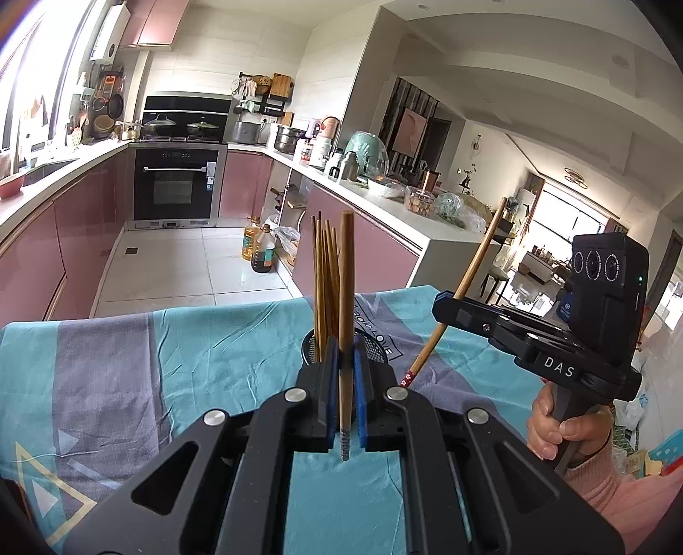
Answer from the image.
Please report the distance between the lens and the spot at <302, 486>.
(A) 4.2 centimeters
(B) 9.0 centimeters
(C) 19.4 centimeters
C
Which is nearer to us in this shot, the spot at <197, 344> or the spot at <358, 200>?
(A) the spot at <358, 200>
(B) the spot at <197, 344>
B
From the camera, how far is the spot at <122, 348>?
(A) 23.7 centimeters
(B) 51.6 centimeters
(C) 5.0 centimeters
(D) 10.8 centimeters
A
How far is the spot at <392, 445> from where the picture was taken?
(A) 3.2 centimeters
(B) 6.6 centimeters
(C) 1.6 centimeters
B
